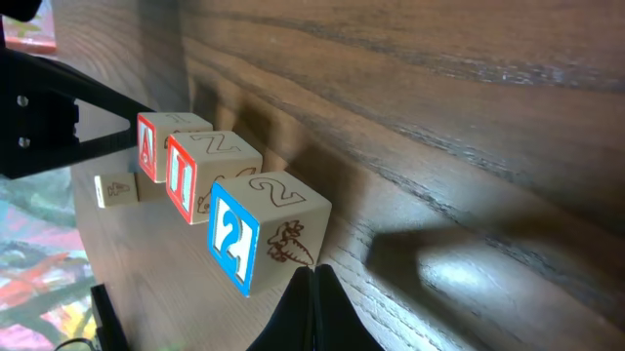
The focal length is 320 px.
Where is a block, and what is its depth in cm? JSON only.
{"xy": [270, 213], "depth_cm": 9.6}
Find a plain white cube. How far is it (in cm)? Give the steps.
Pixel: (115, 185)
Edges: (113, 173), (118, 204)
Span in the image = sqrt((118 - 113)**2 + (204 - 173)**2) = 31 px
Physical span ~ 2.9 cm
Distance from the camera = focal length * physical span / span in the image = 320 * 2.9 / 31 = 29.9 cm
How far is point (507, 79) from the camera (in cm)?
6.6
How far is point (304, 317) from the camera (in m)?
0.06
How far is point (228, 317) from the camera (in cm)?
18.6
